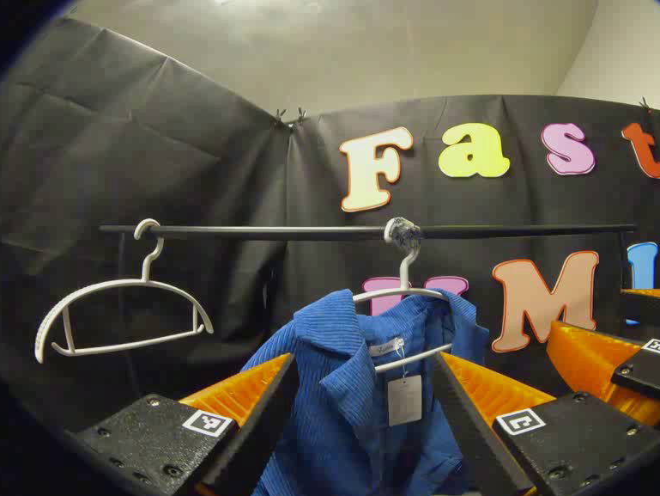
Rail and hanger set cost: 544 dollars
Depth reading at the black rail near (x=366, y=232)? Tell me briefly.
Answer:
Roughly 29.2 centimetres.
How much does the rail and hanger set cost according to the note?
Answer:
544 dollars
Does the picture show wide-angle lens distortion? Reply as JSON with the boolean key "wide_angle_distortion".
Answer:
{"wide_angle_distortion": true}
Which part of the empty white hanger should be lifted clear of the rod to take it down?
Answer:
its hook
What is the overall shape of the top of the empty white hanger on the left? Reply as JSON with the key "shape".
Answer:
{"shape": "curved arch"}
distance camera the surface at (x=249, y=173)
Tell me briefly.
Answer:
88.5 centimetres or so.
